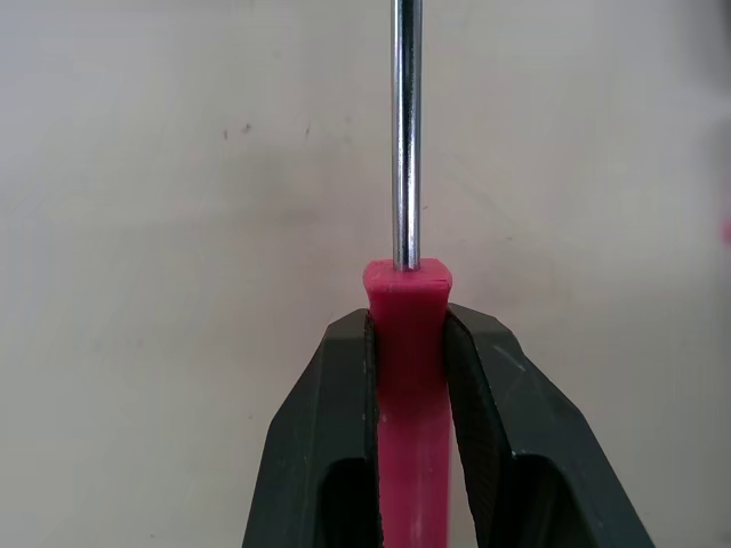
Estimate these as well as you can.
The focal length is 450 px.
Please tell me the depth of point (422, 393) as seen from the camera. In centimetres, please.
9.3
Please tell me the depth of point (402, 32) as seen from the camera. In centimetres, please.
8.2
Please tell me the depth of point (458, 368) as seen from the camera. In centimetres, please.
8.1
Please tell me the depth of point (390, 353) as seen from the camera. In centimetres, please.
9.1
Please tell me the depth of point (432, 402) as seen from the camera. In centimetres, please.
9.4
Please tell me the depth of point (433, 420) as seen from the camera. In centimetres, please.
9.6
